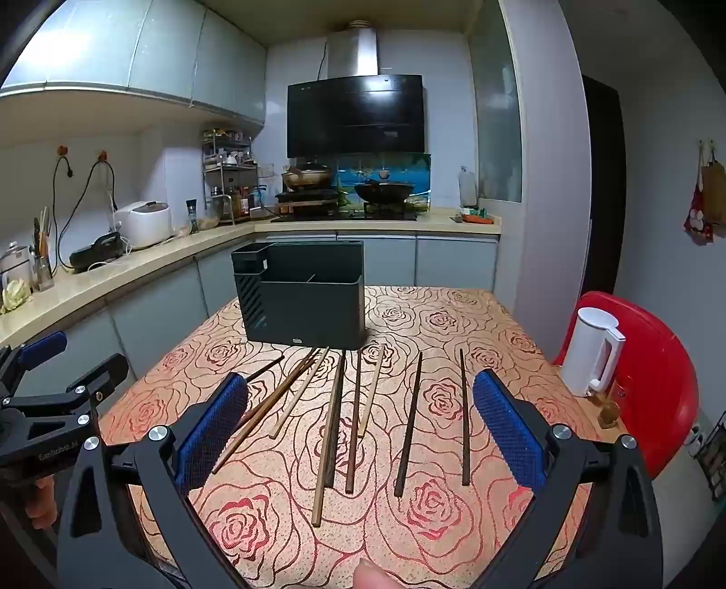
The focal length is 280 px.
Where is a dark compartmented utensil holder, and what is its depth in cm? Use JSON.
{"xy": [298, 291], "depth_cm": 41.9}
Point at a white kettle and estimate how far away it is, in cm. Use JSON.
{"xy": [588, 367], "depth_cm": 54.3}
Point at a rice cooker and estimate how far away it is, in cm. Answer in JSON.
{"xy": [144, 219], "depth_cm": 90.1}
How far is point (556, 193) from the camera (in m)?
0.782
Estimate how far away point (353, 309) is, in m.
0.419
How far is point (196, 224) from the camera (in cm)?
125.2
